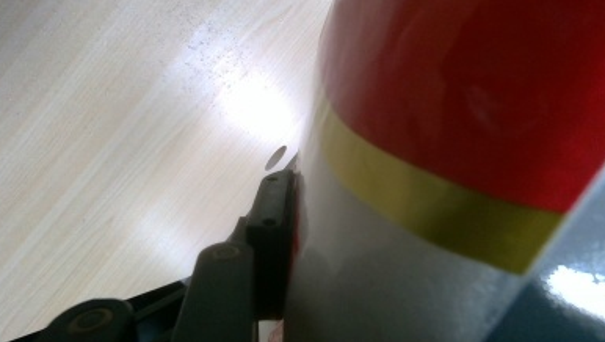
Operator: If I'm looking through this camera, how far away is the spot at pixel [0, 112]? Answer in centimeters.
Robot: 16.0 centimeters
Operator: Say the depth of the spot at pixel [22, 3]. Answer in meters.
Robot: 0.138 meters
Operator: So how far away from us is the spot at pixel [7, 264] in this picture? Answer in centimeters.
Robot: 23.4 centimeters
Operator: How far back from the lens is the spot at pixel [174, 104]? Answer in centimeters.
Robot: 25.7 centimeters
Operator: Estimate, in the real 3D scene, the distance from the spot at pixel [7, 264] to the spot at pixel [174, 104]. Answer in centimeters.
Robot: 15.8 centimeters
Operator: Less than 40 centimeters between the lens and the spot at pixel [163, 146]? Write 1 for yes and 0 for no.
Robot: 1
